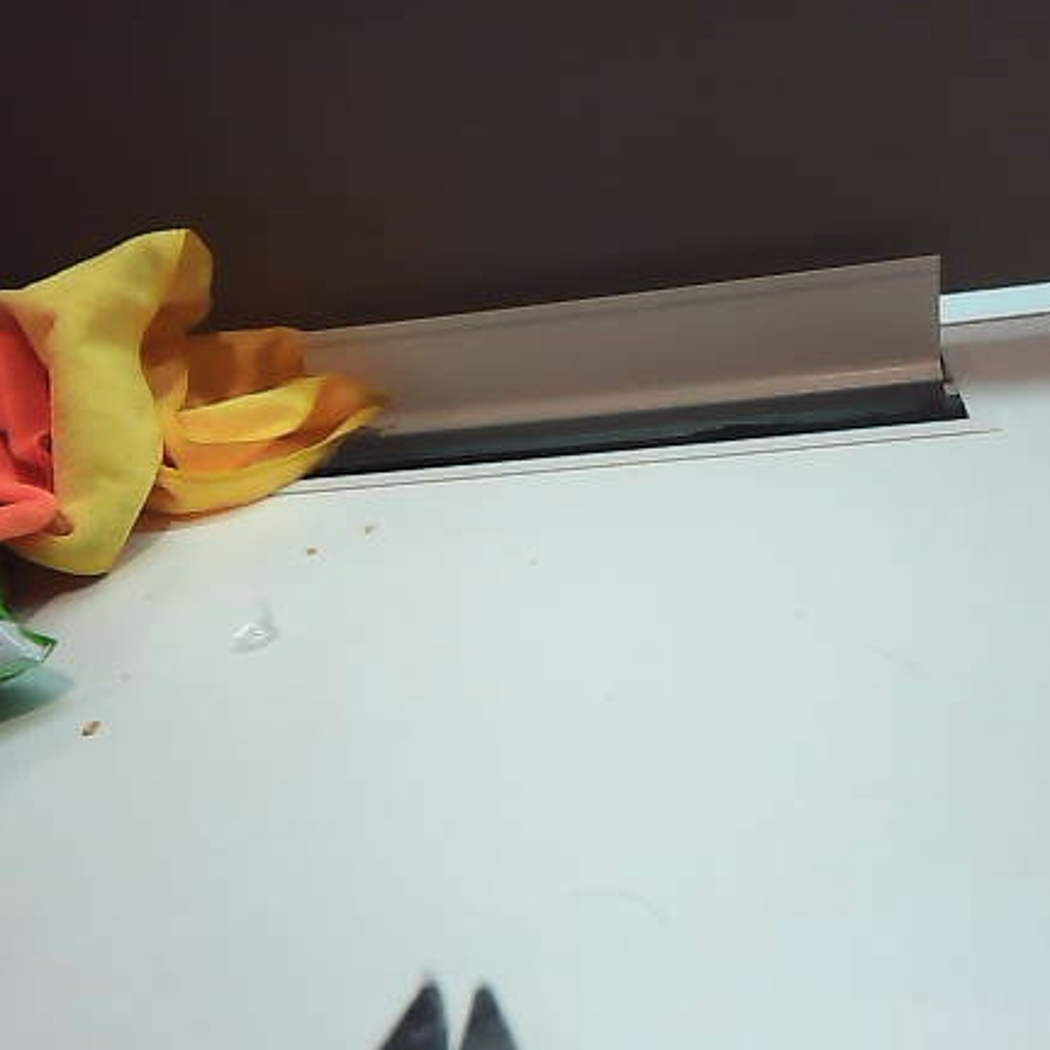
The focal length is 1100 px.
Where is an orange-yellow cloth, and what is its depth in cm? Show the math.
Location: (176, 425)
Edges: (92, 258), (212, 509)
Size in pixels = √((212 - 92)² + (509 - 258)²) = 278 px
Actual size ≈ 13.8 cm
Distance = focal length × actual size / size in pixels = 1100 × 13.8 / 278 = 54.6 cm
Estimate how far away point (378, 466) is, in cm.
61.7
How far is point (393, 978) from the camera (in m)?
0.296
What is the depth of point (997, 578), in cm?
41.4
